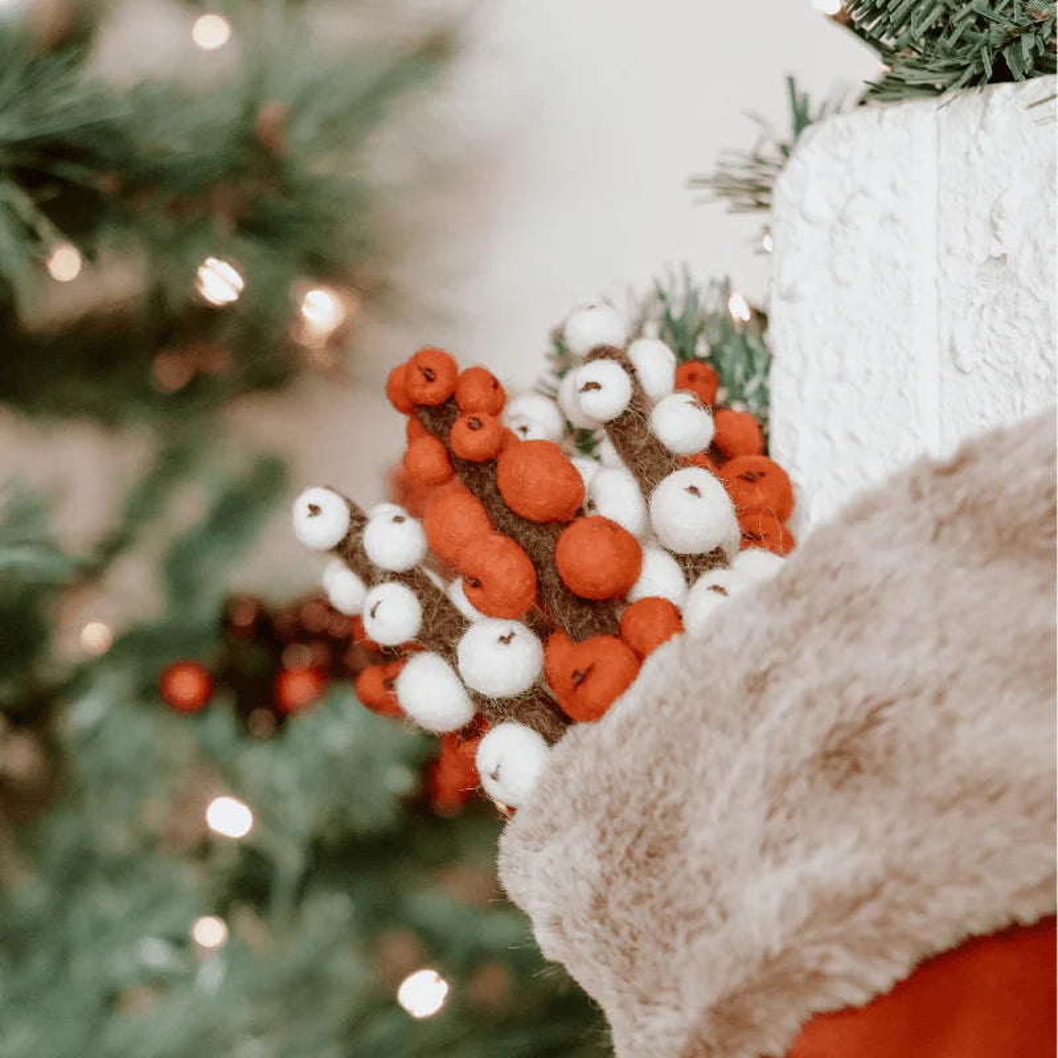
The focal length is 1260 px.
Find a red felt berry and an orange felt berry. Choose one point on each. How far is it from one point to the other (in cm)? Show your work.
Red felt berry: at (538, 482), depth ≈ 29.4 cm
Orange felt berry: at (589, 673), depth ≈ 29.0 cm
Gap across the image ≈ 4.6 cm
Depth gap = 29.4 - 29.0 = 0.4 cm
Straight-line distance = sqrt(gap across the image^2 + depth gap^2) = sqrt(4.6^2 + 0.4^2) = 4.6 cm
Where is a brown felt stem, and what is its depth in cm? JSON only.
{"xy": [450, 635], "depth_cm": 31.3}
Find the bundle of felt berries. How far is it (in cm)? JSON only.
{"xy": [548, 540], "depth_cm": 30.4}
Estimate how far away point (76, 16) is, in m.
0.409
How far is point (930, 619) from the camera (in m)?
0.246
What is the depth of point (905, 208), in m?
0.354
